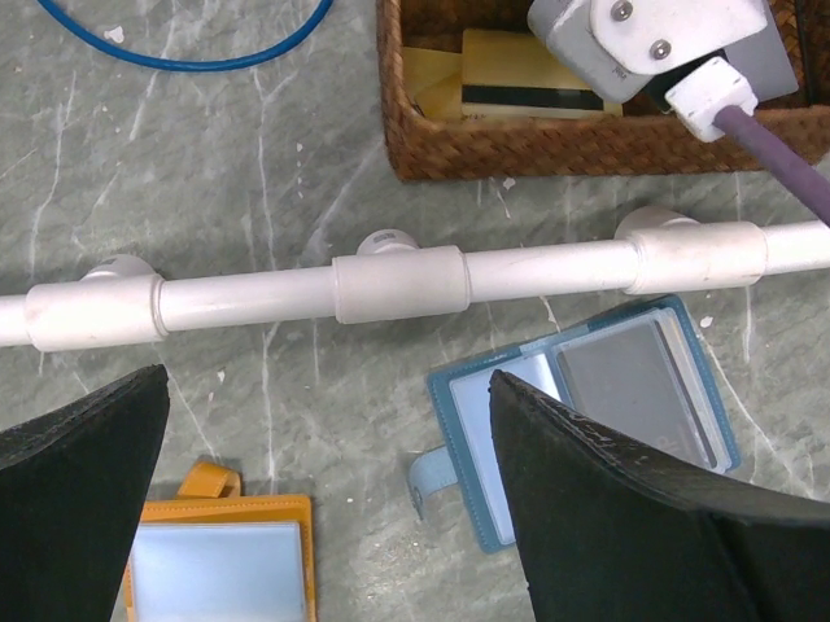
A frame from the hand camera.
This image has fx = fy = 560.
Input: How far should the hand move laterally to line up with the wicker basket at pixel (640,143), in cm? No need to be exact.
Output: Just about 16 centimeters right.
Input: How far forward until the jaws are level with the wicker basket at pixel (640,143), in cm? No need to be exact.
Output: The wicker basket at pixel (640,143) is 17 centimeters ahead.
